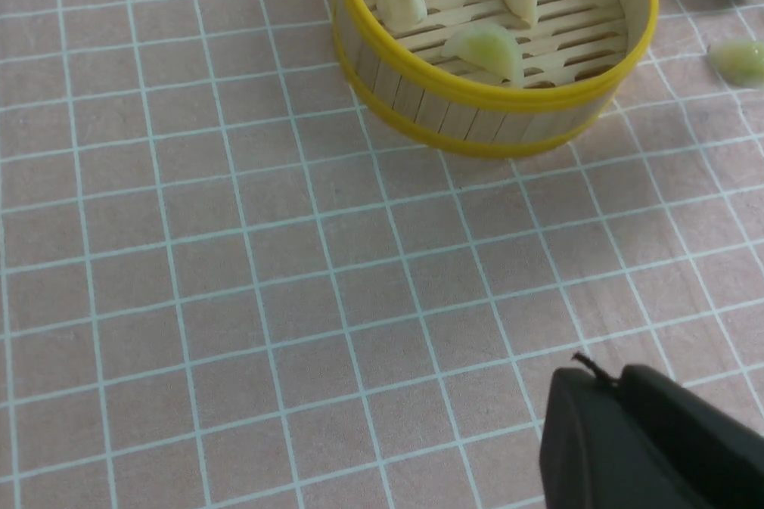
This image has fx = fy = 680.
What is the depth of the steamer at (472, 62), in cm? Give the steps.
Actual size ≈ 20.5 cm
Endpoints: (339, 62), (637, 62)
Size in pixels = 637 - 339 = 298 px
Depth = focal length · actual size / size in pixels = 680 · 20.5 / 298 = 46.8 cm
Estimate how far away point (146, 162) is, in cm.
46.1
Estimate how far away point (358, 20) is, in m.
0.46
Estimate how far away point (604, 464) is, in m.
0.09
